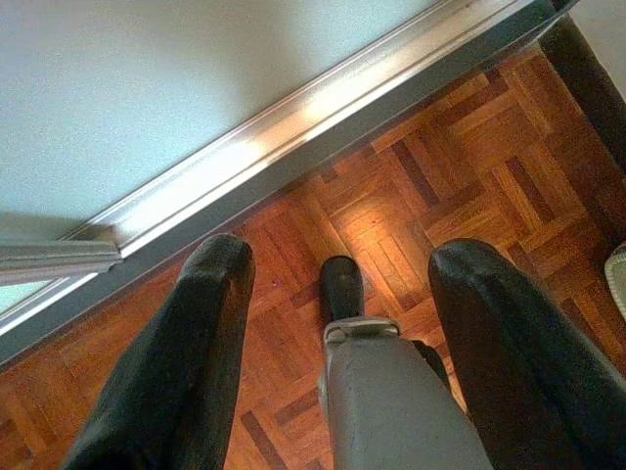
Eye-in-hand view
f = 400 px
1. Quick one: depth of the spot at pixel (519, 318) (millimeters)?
67 mm
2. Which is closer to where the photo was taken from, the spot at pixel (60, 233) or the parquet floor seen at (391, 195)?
the spot at pixel (60, 233)
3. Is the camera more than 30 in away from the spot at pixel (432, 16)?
no
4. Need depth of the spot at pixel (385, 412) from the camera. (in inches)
6.9 in
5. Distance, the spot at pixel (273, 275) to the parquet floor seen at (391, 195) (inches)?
9.2 in
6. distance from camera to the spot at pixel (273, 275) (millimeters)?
656 mm
